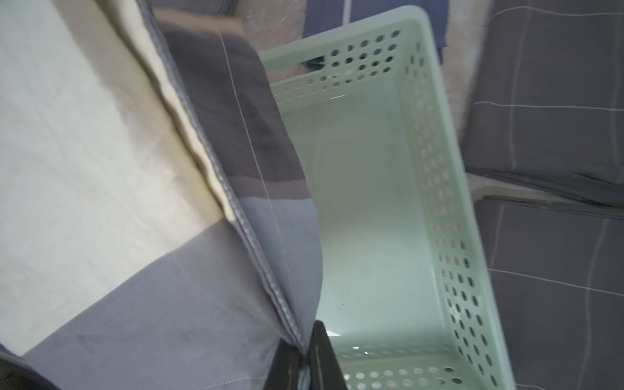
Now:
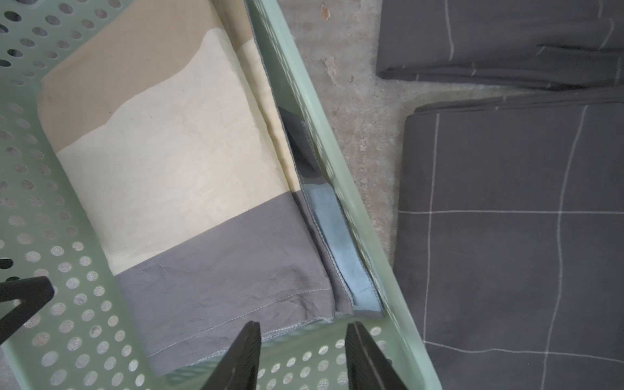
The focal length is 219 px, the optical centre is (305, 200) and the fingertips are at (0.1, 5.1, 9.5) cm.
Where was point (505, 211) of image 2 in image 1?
[546, 279]
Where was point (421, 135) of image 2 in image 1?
[487, 215]
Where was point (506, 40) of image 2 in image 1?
[551, 165]
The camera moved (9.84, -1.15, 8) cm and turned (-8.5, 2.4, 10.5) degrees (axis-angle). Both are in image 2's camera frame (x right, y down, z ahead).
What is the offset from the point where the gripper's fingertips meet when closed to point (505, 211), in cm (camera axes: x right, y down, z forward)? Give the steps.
Match in image 1: (546, 279)
Lens distortion: small
Corrected for the turn = (546, 279) rotated by (8.5, -2.4, -10.5) degrees = (527, 201)
Shift in x = 527 - 505 = 22 px
Pixels from centre = 527 - 305 = 222 px
Depth = (focal length × move right - pixels from centre × move ahead) / shift = (219 × 9.84 - 222 × 8) / 22 = (2154.96 - 1776) / 22 = 378.96 / 22 = 17.2 cm
Right of the camera ≈ 15.8 cm
Down from the camera ≈ 0.7 cm
From the fingertips = (right, down, depth) - fingertips = (15.8, 0.7, 17.2) - (0.1, 5.1, 9.5) = (15.7, -4.4, 7.7) cm
If I closed now, would that point be between the fingertips? no
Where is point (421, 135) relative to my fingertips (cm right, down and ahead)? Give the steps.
Match in image 1: (487, 215)
Lens distortion: small
Corrected for the turn = (487, 215) rotated by (8.5, -2.4, -10.5) degrees = (471, 151)
Shift in x = 471 - 421 = 50 px
Pixels from centre = 471 - 305 = 166 px
Depth = (focal length × move right - pixels from centre × move ahead) / shift = (219 × 9.84 - 166 × 8) / 50 = (2154.96 - 1328) / 50 = 826.96 / 50 = 16.5 cm
Right of the camera ≈ 8.8 cm
Down from the camera ≈ -4.6 cm
From the fingertips = (right, down, depth) - fingertips = (8.8, -4.6, 16.5) - (0.1, 5.1, 9.5) = (8.7, -9.7, 7.0) cm
If I closed now, would that point be between the fingertips? no
